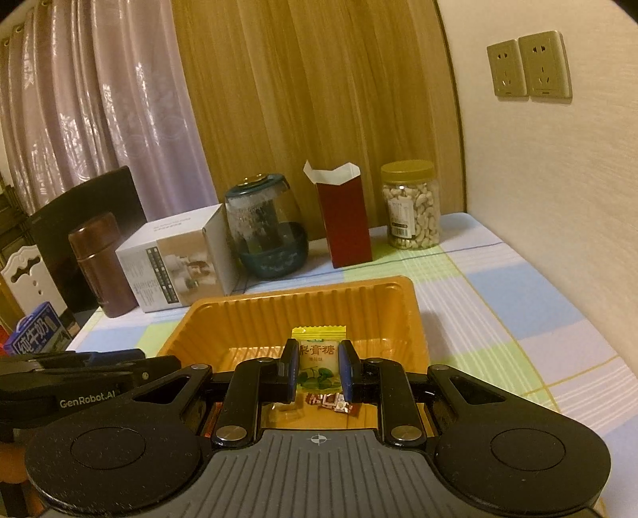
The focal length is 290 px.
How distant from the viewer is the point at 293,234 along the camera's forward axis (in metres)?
0.481

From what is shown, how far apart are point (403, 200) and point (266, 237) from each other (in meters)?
0.223

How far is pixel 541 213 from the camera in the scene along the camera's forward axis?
1.073 ft

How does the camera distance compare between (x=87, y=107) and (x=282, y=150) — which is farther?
(x=87, y=107)

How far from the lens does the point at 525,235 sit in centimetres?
38.2

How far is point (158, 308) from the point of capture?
484 millimetres

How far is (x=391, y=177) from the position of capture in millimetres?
443

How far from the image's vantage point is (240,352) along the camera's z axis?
0.360m

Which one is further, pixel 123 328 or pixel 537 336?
pixel 123 328

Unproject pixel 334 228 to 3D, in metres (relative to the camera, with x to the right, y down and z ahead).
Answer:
(0.025, -0.071, 0.451)

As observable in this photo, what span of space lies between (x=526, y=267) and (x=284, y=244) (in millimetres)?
382

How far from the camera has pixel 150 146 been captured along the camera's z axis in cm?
123.2

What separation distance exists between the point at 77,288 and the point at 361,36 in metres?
1.037

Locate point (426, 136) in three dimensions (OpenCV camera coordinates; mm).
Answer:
(208, -267, 503)

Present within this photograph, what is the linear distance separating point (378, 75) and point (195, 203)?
1.190 meters

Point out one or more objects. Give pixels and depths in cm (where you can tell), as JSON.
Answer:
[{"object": "yellow-green candy packet", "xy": [319, 359], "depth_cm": 13.0}, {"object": "blue milk carton", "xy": [36, 331]}, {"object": "orange ribbed plastic tray", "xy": [303, 303], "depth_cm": 33.1}]

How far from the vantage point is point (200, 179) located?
1344mm
